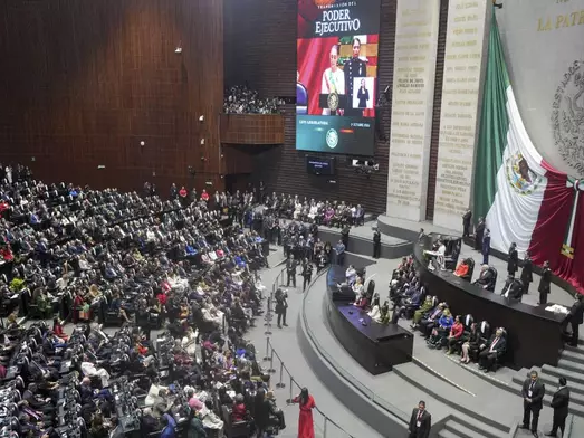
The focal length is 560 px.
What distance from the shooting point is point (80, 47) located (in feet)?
83.6

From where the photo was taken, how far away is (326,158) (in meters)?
25.6

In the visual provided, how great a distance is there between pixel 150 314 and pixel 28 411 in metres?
5.07

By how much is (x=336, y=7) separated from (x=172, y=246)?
12.5 metres

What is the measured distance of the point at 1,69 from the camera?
25.5 meters

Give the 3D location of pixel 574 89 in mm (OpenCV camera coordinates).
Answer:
(7342, -3352, 14626)

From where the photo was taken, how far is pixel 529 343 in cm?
1156

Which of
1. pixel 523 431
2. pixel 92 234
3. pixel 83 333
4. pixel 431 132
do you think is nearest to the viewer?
pixel 523 431

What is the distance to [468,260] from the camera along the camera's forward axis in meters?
14.5

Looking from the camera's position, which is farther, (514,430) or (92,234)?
(92,234)

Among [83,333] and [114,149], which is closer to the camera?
[83,333]

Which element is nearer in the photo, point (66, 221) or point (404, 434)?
point (404, 434)

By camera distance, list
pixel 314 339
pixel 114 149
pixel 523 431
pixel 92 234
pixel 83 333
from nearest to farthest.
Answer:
pixel 523 431 < pixel 83 333 < pixel 314 339 < pixel 92 234 < pixel 114 149

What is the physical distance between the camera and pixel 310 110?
1003 inches

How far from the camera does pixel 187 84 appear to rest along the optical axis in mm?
25630

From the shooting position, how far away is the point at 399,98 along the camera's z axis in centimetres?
2256

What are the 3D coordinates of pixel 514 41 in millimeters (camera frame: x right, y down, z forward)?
(6833, -5442, 17306)

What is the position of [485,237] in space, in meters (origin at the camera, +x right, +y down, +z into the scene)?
(5.60, 0.53, 16.32)

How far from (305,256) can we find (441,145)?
656 cm

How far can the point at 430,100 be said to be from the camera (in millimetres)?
21729

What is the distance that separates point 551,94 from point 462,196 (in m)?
5.55

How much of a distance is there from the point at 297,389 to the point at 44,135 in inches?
768

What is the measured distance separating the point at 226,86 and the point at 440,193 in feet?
40.5
